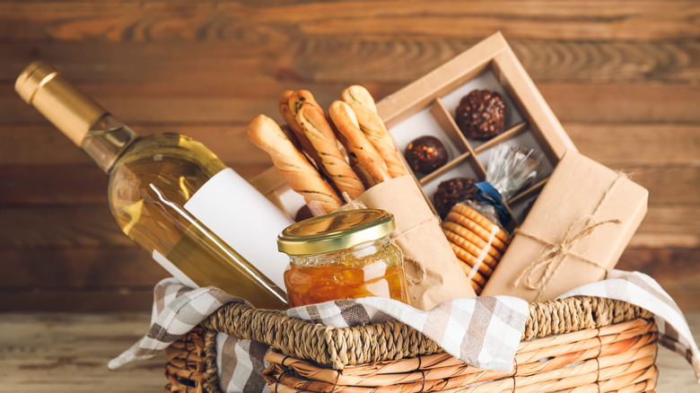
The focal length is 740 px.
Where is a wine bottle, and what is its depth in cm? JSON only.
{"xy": [171, 196], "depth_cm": 50.9}
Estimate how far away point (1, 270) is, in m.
0.831
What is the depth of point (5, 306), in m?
0.840
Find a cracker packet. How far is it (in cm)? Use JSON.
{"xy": [489, 213], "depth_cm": 56.1}
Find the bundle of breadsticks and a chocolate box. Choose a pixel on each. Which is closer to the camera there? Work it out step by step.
Bundle of breadsticks: pixel (361, 181), depth ≈ 51.5 cm
Chocolate box: pixel (441, 124), depth ≈ 64.9 cm
Comparison: 51.5 < 64.9
Answer: bundle of breadsticks
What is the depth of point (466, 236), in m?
0.528
